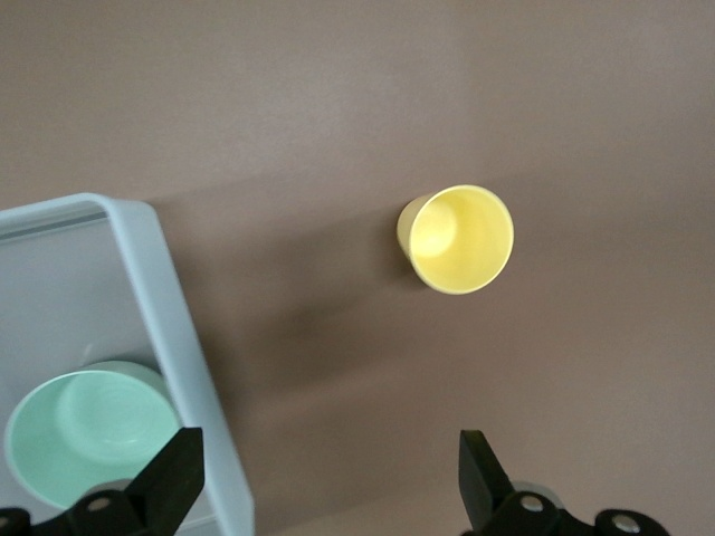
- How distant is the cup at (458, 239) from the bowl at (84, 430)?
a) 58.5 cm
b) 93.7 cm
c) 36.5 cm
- c
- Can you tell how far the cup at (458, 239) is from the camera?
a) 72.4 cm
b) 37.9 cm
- b
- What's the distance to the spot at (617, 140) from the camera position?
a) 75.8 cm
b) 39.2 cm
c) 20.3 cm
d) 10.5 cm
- b
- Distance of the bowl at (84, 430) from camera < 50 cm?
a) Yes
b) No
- a
